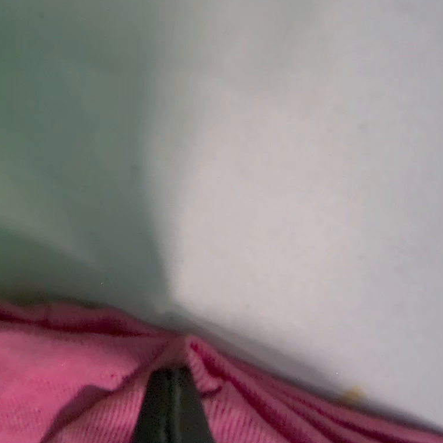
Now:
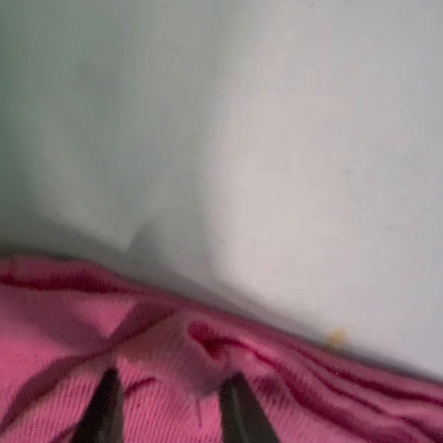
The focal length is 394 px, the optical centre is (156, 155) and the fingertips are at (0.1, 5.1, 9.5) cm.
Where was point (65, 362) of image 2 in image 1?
[91, 393]
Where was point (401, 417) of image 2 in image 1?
out of view
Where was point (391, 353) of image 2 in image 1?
[404, 409]
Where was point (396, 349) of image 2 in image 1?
[410, 407]
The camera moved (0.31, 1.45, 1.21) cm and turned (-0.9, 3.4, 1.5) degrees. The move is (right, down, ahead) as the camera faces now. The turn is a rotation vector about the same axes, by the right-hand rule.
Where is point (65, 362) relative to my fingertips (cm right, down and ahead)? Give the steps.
In image 1: (91, 393)
Lens distortion: small, but non-square pixels can throw off triangulation
Depth by eye ≈ 9.3 cm
Right of the camera ≈ -2.2 cm
Down from the camera ≈ 4.6 cm
From the fingertips = (right, down, depth) − fingertips = (-2.2, 4.6, 9.3) − (0.1, 5.1, 9.5) = (-2.3, -0.5, -0.2) cm
Would the fingertips close on that exact spot? maybe
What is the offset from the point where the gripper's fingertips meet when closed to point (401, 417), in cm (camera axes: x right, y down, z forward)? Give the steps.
In image 1: out of view, so can't triangulate
Depth by eye ≈ 10.4 cm
Right of the camera ≈ 6.5 cm
Down from the camera ≈ 6.5 cm
From the fingertips = (right, down, depth) − fingertips = (6.5, 6.5, 10.4) − (0.1, 5.1, 9.5) = (6.4, 1.4, 0.9) cm
Would the fingertips close on that exact spot? no
